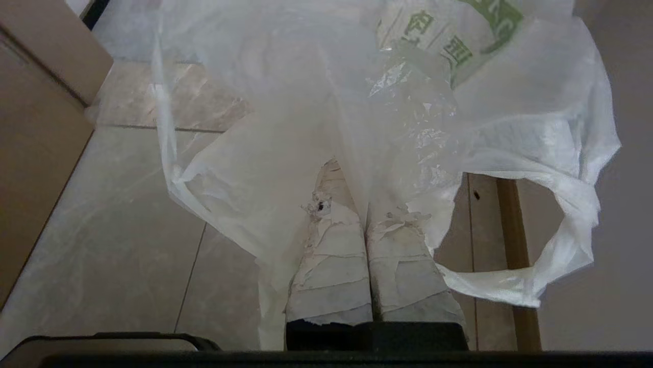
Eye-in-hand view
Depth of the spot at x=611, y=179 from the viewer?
41.5 centimeters
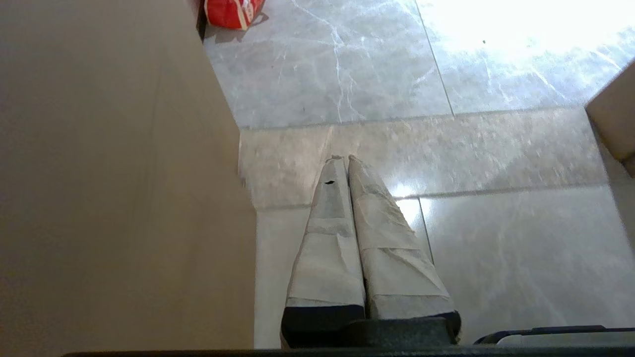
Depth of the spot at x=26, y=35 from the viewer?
19.8 centimeters
